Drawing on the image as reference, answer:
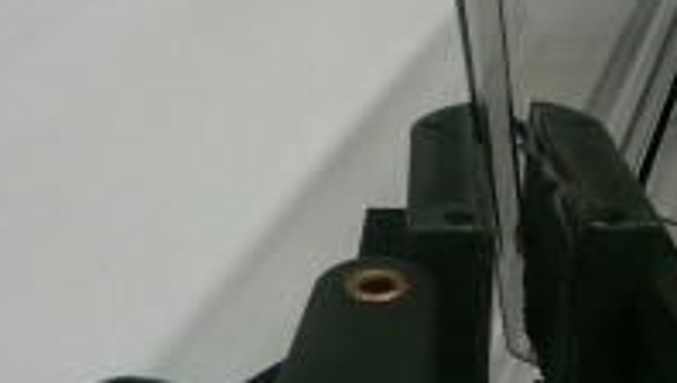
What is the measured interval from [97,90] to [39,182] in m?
0.045

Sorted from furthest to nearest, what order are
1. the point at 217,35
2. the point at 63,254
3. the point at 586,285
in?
the point at 217,35
the point at 63,254
the point at 586,285

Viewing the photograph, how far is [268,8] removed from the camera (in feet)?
0.972

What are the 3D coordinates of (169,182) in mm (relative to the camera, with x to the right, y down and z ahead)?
(-50, -3, 230)

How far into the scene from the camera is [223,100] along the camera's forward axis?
0.838ft

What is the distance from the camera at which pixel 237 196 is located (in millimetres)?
222

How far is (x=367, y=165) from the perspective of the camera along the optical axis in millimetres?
224

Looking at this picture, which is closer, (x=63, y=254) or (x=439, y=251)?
(x=439, y=251)

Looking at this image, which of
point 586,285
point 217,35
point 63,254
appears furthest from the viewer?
point 217,35

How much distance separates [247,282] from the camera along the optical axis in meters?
0.199

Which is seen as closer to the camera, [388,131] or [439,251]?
[439,251]

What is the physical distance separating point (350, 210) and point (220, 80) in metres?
0.081

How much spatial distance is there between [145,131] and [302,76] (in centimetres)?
5.5

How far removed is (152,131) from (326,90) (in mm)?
58

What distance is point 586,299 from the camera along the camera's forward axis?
7.5 centimetres

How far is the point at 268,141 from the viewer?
23.8 cm

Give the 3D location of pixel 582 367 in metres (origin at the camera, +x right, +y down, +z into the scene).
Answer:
(0.026, 0.019, 0.078)

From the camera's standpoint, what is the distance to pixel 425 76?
25.2 centimetres

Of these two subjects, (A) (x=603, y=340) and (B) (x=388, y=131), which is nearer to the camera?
(A) (x=603, y=340)

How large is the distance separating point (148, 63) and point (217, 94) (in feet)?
0.116

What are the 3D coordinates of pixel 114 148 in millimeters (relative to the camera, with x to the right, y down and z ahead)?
(-70, -14, 244)

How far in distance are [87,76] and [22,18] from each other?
0.057 m

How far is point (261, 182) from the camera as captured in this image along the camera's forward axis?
22.5 cm
